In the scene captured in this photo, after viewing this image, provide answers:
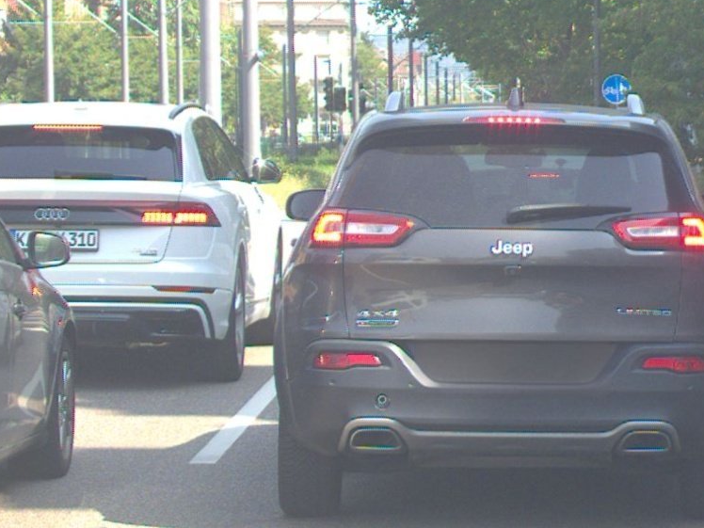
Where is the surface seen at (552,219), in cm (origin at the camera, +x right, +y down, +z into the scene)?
(74, -16, 1194)

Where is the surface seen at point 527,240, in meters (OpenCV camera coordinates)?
(0.65, -0.08, 11.90)

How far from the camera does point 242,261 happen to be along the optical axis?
735 inches

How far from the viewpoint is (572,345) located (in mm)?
11913

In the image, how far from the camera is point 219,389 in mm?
18838

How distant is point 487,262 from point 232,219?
690 centimetres

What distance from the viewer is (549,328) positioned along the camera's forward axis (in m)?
11.9

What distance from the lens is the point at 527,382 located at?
11.9m

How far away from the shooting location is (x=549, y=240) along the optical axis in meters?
11.9

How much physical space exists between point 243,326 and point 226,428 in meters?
2.28

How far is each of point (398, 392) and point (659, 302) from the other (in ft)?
3.35

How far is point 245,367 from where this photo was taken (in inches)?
744

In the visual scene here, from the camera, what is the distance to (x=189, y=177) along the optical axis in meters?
18.7

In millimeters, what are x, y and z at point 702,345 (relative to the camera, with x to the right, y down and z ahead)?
(1301, 304, 11929)

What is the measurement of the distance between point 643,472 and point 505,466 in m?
0.64

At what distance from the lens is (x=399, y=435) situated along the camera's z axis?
470 inches

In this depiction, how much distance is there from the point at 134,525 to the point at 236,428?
389 centimetres

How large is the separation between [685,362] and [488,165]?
1.04 metres
